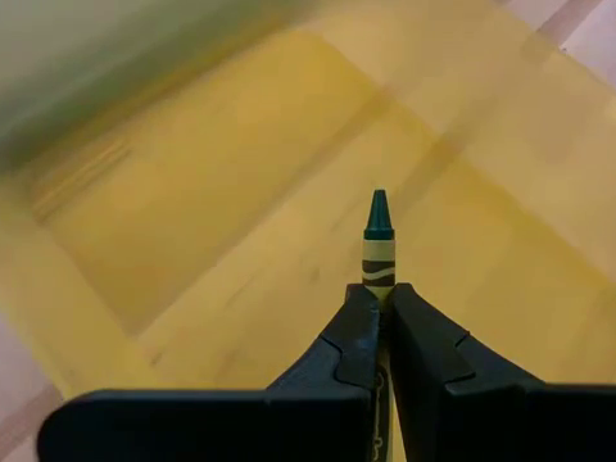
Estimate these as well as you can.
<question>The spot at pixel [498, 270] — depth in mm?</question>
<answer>I'd estimate 174 mm.</answer>
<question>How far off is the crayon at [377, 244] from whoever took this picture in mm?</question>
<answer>The camera is 97 mm from the crayon at [377, 244].</answer>
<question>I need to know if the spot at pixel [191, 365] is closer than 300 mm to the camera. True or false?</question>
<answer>True.</answer>
